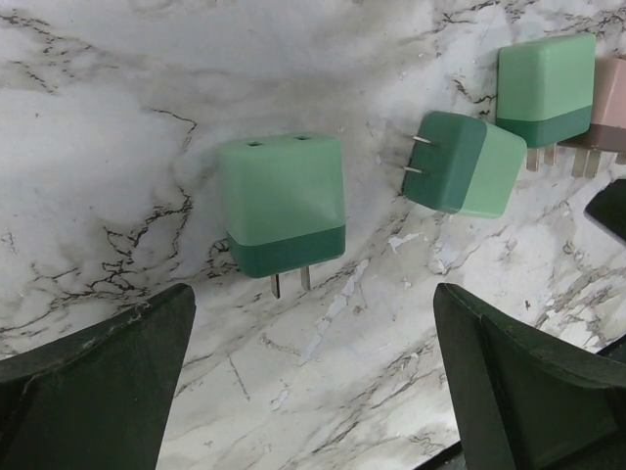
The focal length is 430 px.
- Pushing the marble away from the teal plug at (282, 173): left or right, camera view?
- Left
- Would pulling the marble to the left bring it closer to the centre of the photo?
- No
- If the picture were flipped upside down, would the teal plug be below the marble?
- No
